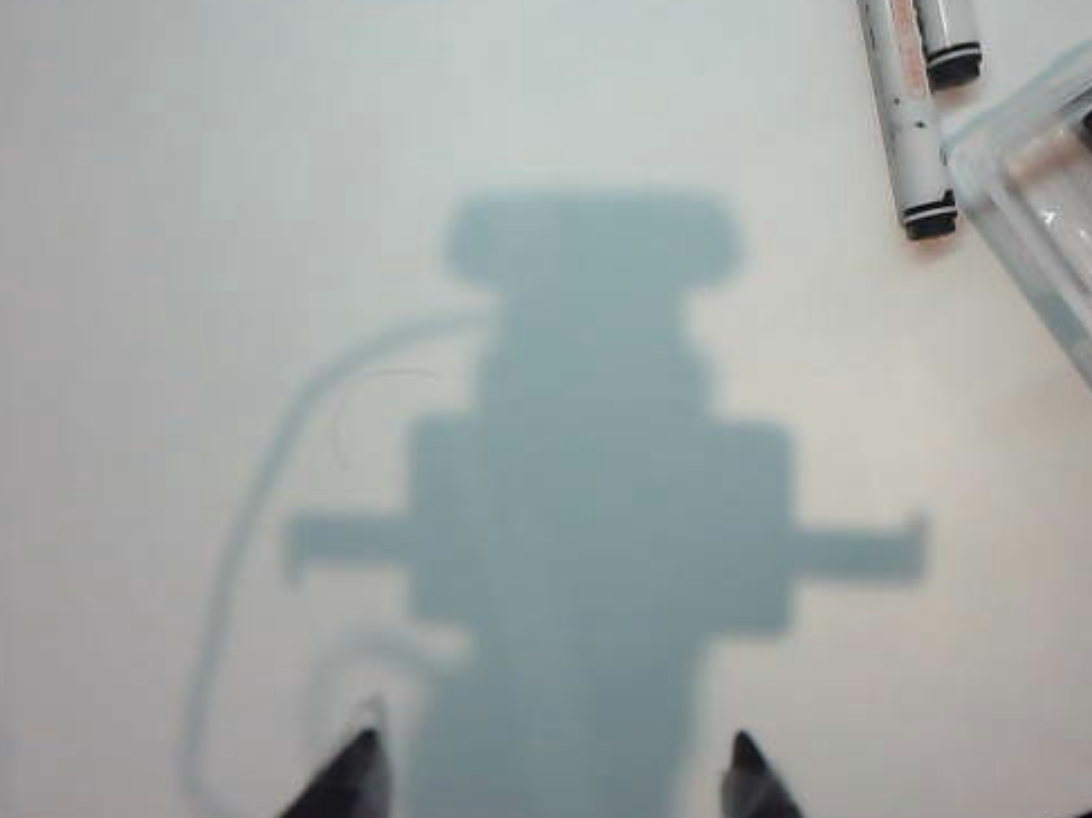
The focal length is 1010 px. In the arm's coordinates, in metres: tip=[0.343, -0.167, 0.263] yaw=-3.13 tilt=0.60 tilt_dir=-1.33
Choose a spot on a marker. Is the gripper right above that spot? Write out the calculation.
Marker: at (929, 205)
Spot straight below the gripper: (730, 544)
Error right in the picture ≈ 0.058 m
Error up in the picture ≈ 0.103 m
Picture right, in the arm's axes = (cos(yaw), sin(yaw)) = (cos(-3.13), sin(-3.13)) = (-1.000, -0.012)
Picture up, in the arm's axes = (-sin(yaw), cos(yaw)) = (0.012, -1.000)
Move = error right · picture right + error up · picture up = 0.058 · (-1.000, -0.012) + 0.103 · (0.012, -1.000) = (-0.057, -0.104) m
New position = tip + move = (0.343, -0.167) + (-0.057, -0.104) = (0.286, -0.271) m
Length of the move = √((-0.057)² + (-0.104)²) = 0.119 m
Lined up (within 0.02 m)? 0.119 ≥ 0.02, so no
